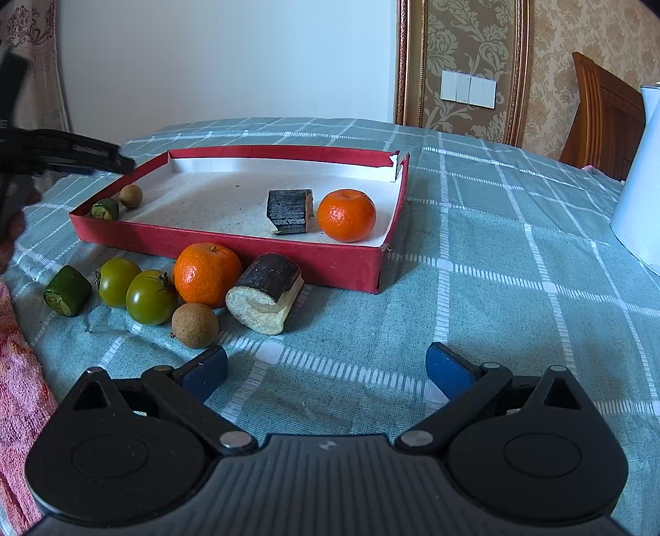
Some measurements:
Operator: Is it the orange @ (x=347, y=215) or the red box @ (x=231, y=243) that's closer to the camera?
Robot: the red box
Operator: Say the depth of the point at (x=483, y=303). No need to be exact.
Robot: 18 cm
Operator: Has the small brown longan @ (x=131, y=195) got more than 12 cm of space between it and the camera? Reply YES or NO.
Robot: YES
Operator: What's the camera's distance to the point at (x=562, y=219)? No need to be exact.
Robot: 28 cm
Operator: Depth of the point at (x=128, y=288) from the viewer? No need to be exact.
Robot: 16 cm
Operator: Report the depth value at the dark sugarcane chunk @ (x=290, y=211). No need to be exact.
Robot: 23 cm
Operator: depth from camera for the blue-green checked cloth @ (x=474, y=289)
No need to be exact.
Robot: 19 cm
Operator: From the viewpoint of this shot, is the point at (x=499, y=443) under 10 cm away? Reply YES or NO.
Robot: YES
